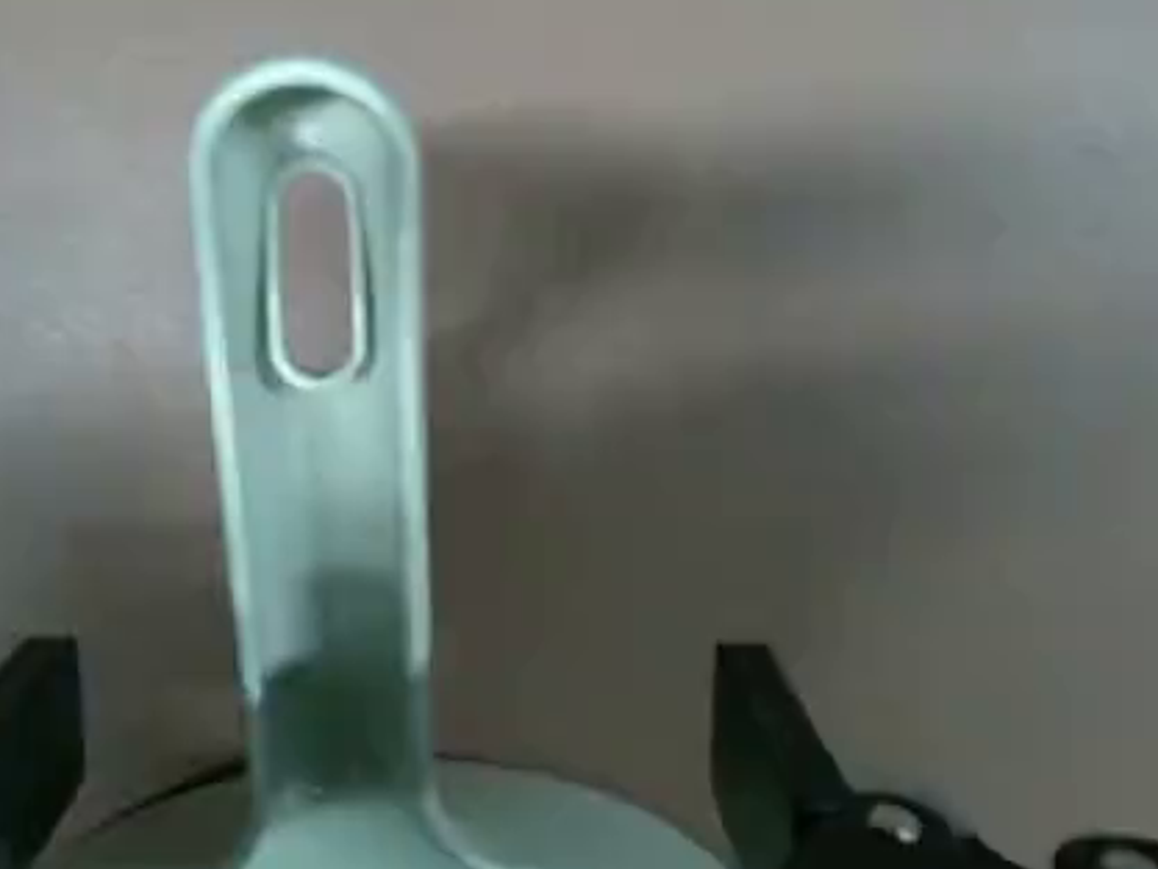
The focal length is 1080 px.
Prompt: How far away does the dustpan handle sit from the point where this was shot, in centimeters?
Response: 17.0 centimeters

Prompt: What gripper opening do I need for the dustpan handle, in centimeters?
Response: 3.2 centimeters

